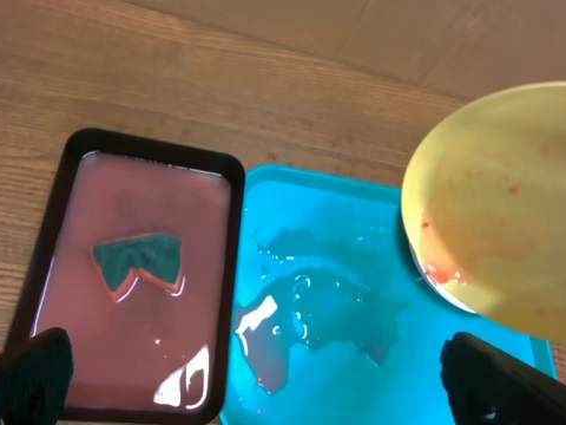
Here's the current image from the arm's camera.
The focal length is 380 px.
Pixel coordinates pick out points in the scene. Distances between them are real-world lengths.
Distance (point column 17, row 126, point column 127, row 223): 0.166 m
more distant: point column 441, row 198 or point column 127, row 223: point column 127, row 223
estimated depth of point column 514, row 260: 0.298 m
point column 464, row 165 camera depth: 0.292 m
